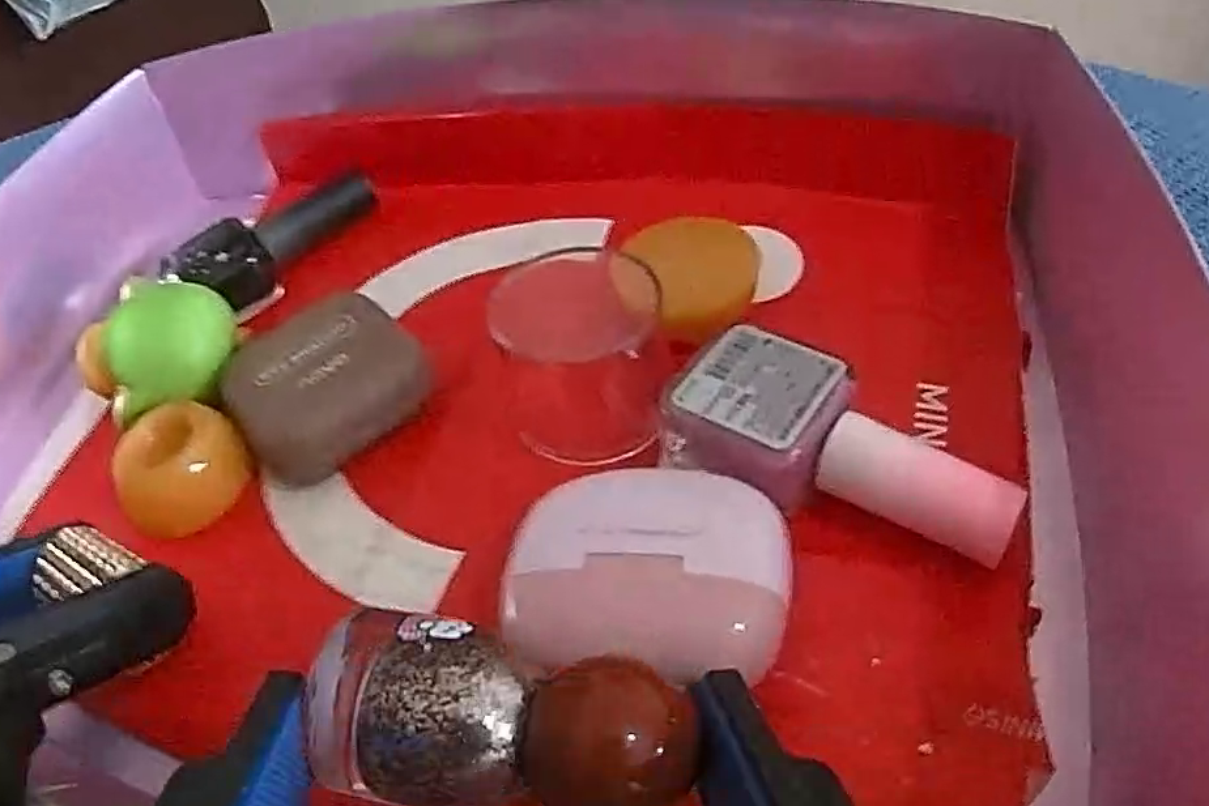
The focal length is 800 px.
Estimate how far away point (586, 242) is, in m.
0.23
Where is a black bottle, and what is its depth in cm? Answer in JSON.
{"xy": [233, 257], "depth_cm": 23.8}
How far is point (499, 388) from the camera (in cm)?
20.3
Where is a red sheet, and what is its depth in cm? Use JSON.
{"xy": [901, 676], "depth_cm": 13.2}
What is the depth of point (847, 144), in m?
0.20
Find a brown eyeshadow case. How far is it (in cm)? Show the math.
Location: (335, 375)
Opposite edges: (246, 437), (402, 326)
Span in the image = sqrt((402 - 246)^2 + (437 - 326)^2) = 191 px
Real span: about 4.7 cm
Depth = focal length * real span / span in the image = 800 * 4.7 / 191 = 19.7 cm
